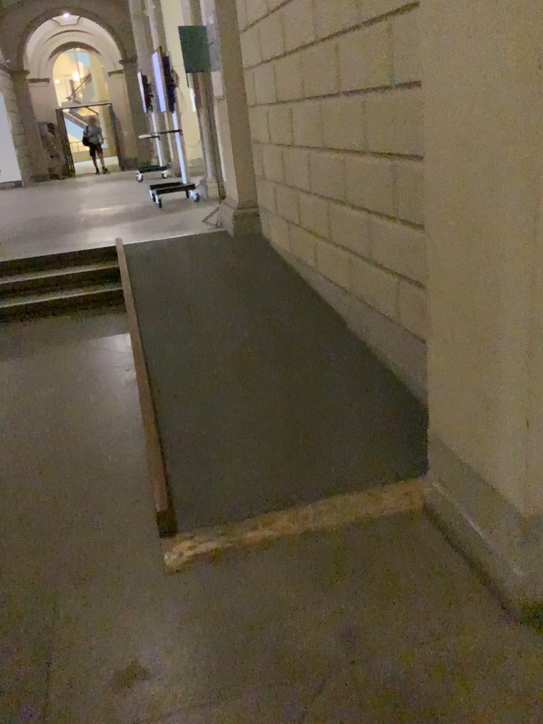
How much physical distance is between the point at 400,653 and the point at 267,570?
540 mm

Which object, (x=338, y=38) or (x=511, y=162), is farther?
(x=338, y=38)

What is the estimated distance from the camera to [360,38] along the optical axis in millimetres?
2939

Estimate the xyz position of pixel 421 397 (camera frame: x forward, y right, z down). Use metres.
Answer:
(3.01, 0.69, 0.16)

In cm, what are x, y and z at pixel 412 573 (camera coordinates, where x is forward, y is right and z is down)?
(209, 45, 67)

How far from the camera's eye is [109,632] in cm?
199

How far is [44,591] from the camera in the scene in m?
2.19

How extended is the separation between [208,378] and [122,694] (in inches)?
73.0

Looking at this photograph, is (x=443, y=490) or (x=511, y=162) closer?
(x=511, y=162)

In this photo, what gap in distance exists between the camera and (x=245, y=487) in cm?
261

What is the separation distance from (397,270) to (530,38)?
1.74 metres

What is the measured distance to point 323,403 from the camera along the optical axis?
10.3ft

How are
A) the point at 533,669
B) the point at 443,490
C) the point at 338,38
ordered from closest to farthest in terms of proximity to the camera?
the point at 533,669 < the point at 443,490 < the point at 338,38

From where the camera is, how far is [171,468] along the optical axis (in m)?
2.75

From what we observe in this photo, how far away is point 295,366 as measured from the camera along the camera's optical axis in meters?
3.50

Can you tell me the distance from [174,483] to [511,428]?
1409 mm

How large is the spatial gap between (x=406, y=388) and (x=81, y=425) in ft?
5.45

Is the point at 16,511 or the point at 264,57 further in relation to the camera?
the point at 264,57

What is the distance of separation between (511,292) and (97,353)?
3301 millimetres

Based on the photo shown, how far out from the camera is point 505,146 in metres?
1.53

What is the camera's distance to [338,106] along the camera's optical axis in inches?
133

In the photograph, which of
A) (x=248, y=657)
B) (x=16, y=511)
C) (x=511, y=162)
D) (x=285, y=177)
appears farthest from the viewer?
(x=285, y=177)

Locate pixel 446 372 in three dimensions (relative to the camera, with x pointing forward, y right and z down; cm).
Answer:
(204, 54, 3)
